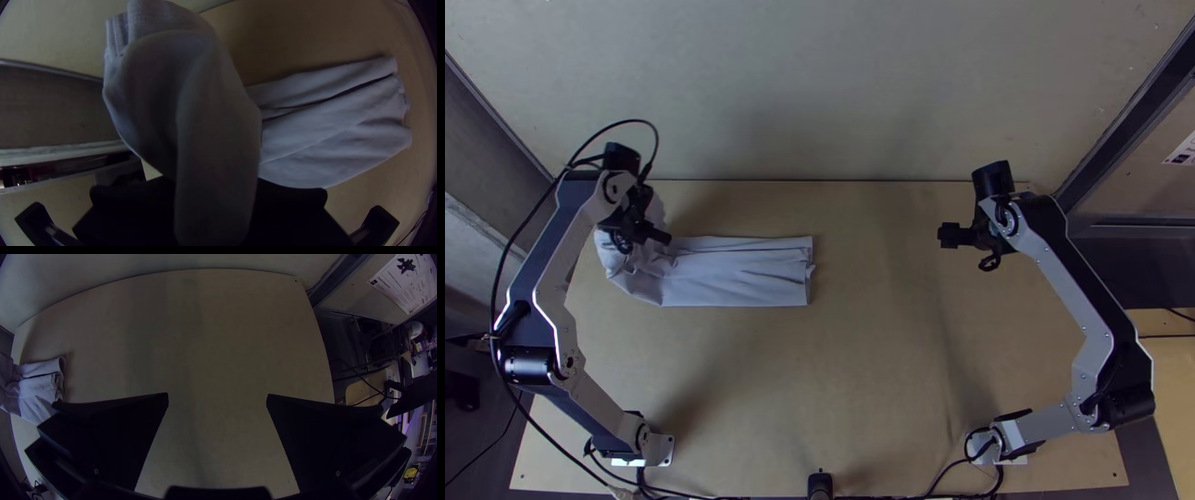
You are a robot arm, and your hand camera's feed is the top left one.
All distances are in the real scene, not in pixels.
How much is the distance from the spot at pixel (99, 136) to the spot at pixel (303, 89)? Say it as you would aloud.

twenty-two inches

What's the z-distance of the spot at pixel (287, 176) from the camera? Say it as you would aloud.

eight inches

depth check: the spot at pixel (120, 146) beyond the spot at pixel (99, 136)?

yes

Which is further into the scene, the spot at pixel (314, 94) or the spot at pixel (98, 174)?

the spot at pixel (98, 174)

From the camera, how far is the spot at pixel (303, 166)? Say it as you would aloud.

eight inches

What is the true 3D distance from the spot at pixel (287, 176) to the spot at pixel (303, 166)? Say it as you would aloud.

one inch

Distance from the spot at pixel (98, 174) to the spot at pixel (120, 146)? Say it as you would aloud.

sixteen inches

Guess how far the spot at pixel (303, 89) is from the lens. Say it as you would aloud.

eight inches

